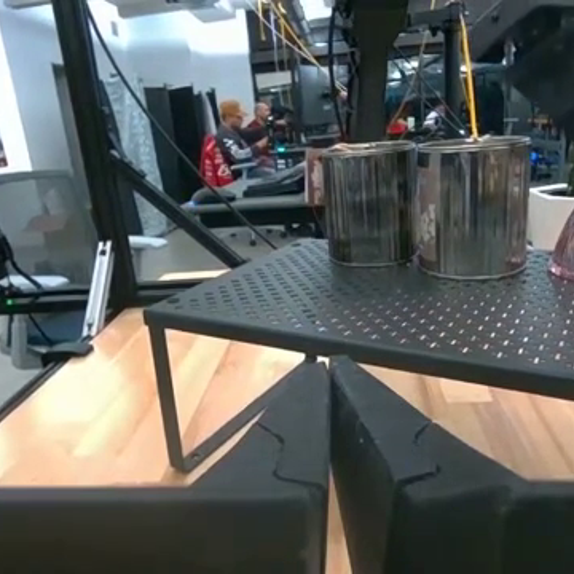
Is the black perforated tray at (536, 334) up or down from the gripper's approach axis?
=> down
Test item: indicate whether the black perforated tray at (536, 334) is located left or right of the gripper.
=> right
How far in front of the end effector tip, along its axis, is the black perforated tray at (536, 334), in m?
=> 0.145
